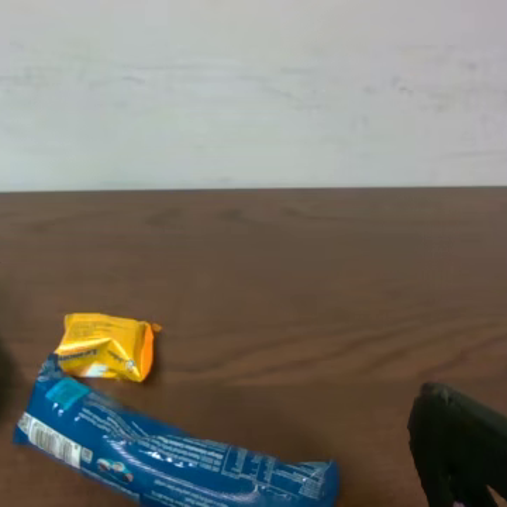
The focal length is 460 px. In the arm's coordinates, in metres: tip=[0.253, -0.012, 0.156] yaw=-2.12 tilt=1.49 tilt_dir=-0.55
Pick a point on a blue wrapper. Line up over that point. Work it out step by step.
Blue wrapper: pixel (169, 469)
Where the gripper would land: below the image
Gap right in the image: about -0.010 m
Gap up in the image: about 0.078 m
Image right, in the arm's axes = (cos(yaw), sin(yaw)) = (cos(-2.12), sin(-2.12)) = (-0.522, -0.853)
Image up, in the arm's axes = (-sin(yaw), cos(yaw)) = (0.853, -0.522)
Move = gap right * image right + gap up * image up = -0.010 * (-0.522, -0.853) + 0.078 * (0.853, -0.522) = (0.072, -0.032) m
Goal = tip + move = (0.253, -0.012) + (0.072, -0.032) = (0.325, -0.044) m
Distance to move = sqrt(0.072^2 + (-0.032)^2) = 0.079 m
Lined up to begin with (within 0.02 m)? 0.079 >= 0.02, so no
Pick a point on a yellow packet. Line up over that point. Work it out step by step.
Yellow packet: pixel (103, 351)
Where the gripper would land: below the image
Gap right in the image: about -0.060 m
Gap up in the image: about 0.172 m
Image right, in the arm's axes = (cos(yaw), sin(yaw)) = (cos(-2.12), sin(-2.12)) = (-0.522, -0.853)
Image up, in the arm's axes = (-sin(yaw), cos(yaw)) = (0.853, -0.522)
Move = gap right * image right + gap up * image up = -0.060 * (-0.522, -0.853) + 0.172 * (0.853, -0.522) = (0.178, -0.039) m
Goal = tip + move = (0.253, -0.012) + (0.178, -0.039) = (0.431, -0.051) m
Distance to move = sqrt(0.178^2 + (-0.039)^2) = 0.182 m
Lined up to begin with (within 0.02 m)? 0.182 >= 0.02, so no
